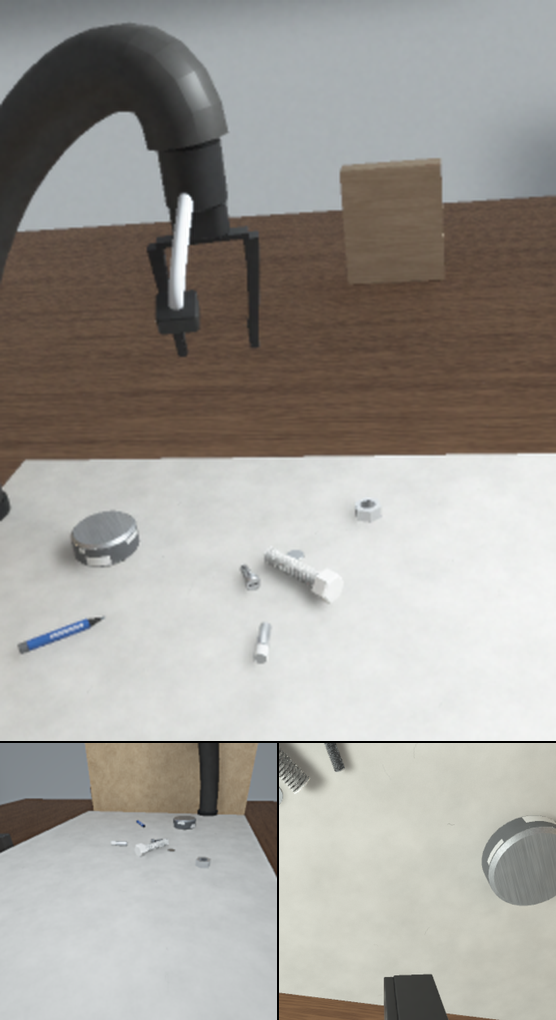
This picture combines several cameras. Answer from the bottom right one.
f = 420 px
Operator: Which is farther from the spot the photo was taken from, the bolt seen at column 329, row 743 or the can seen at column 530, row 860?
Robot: the can
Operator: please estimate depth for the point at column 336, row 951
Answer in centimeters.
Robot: approximately 47.4cm
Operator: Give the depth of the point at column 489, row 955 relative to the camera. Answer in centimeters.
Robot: approximately 50.3cm
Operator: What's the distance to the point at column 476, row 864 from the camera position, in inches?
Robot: approximately 17.2in
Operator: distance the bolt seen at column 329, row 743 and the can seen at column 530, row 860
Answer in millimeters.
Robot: approximately 206mm
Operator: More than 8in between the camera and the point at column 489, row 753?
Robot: yes
